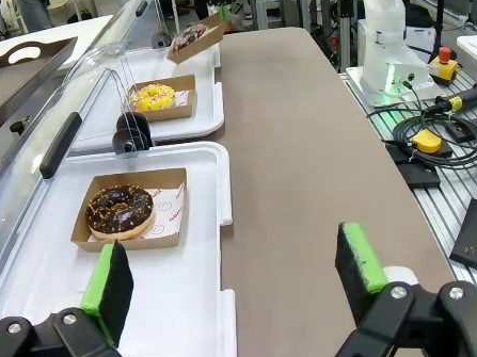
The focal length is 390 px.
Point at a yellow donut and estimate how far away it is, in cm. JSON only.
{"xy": [156, 96], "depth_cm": 75.5}
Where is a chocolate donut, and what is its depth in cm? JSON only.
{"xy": [120, 212], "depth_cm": 49.2}
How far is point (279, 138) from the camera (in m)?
0.632
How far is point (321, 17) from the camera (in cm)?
285.3
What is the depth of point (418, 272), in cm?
36.6
